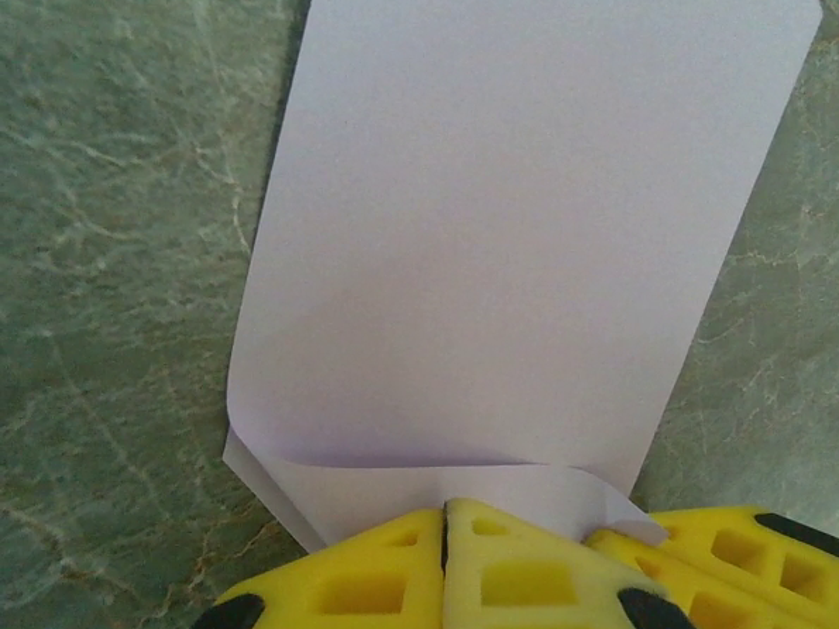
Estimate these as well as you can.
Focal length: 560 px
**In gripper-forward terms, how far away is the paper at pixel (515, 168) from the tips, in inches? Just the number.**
1.1

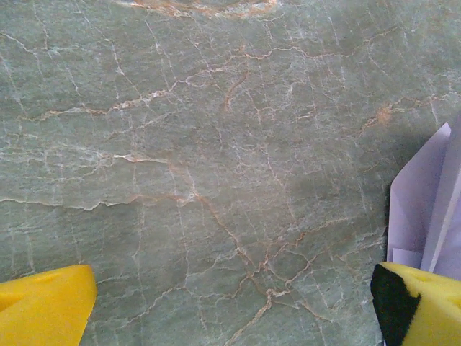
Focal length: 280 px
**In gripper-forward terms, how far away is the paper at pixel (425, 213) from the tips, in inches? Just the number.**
4.2

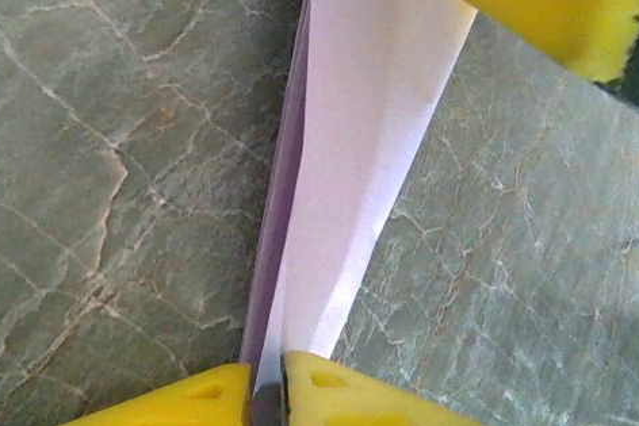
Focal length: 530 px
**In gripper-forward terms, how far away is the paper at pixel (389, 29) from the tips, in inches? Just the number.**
2.1

